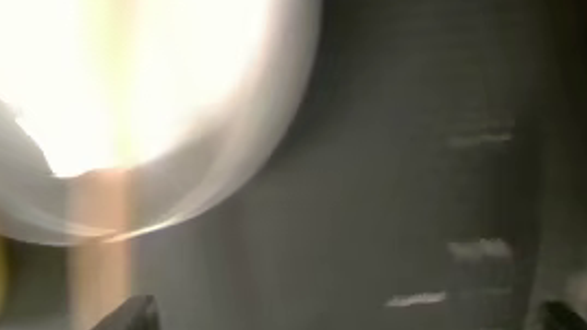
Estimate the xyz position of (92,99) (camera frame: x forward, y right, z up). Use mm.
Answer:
(263, -73, 24)

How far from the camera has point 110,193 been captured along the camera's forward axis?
0.871 feet

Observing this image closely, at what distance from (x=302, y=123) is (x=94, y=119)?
0.276ft

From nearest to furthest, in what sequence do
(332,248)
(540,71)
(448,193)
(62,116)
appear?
(540,71), (448,193), (332,248), (62,116)

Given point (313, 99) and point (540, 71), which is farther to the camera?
point (313, 99)

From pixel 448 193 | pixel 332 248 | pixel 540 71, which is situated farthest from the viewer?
pixel 332 248

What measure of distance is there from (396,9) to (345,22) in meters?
0.02

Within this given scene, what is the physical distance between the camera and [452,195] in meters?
0.22

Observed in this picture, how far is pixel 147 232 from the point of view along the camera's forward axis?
10.16 inches

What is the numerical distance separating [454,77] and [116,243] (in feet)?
0.49

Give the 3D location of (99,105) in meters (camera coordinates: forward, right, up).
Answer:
(0.263, -0.071, 0.022)

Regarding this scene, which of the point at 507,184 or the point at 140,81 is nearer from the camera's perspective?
the point at 507,184

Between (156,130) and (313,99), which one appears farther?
(156,130)

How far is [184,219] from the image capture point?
25.2cm

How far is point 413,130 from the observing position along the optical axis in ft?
0.71

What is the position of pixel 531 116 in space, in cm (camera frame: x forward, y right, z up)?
(19.8, 6.8, 1.4)

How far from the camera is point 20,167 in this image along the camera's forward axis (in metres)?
0.28

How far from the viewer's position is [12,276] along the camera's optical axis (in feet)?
1.04

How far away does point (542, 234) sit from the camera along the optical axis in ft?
0.69

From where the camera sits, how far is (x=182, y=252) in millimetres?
272

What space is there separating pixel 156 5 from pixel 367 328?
0.13 meters

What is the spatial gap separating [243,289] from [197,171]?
0.160 feet
